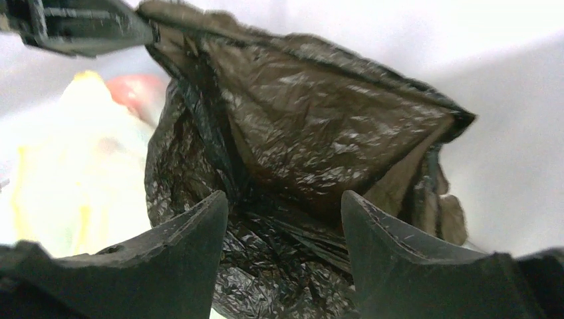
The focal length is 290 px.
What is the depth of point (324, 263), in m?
0.265
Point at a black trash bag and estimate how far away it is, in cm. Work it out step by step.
Pixel: (296, 124)
Endpoints: (147, 159), (437, 159)
Size in the image = 437 − 147 = 290 px
Actual size ≈ 28.8 cm
Depth = focal length × actual size / size in the image = 290 × 28.8 / 290 = 28.8 cm
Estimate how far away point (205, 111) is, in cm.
26.5
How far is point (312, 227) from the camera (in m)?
0.291
